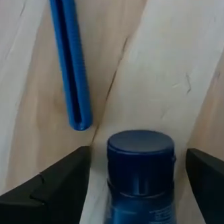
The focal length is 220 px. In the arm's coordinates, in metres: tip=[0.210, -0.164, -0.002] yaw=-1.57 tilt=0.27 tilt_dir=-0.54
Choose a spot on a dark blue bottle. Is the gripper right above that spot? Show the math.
Dark blue bottle: at (141, 177)
Going straight down, the gripper lands at: (139, 156)
Gap right in the picture ≈ -0.004 m
Gap up in the picture ≈ -0.002 m
Picture right, in the arm's axes = (cos(yaw), sin(yaw)) = (cos(-1.57), sin(-1.57)) = (0.001, -1.000)
Picture up, in the arm's axes = (-sin(yaw), cos(yaw)) = (1.000, 0.001)
Move = gap right × picture right + gap up × picture up = -0.004 × (0.001, -1.000) + (-0.002) × (1.000, 0.001) = (-0.002, 0.004) m
Target = tip + move = (0.210, -0.164) + (-0.002, 0.004) = (0.208, -0.160) m
Distance to move = √((-0.002)² + 0.004²) = 0.004 m
Lined up (within 0.02 m)? 0.004 < 0.02, so yes
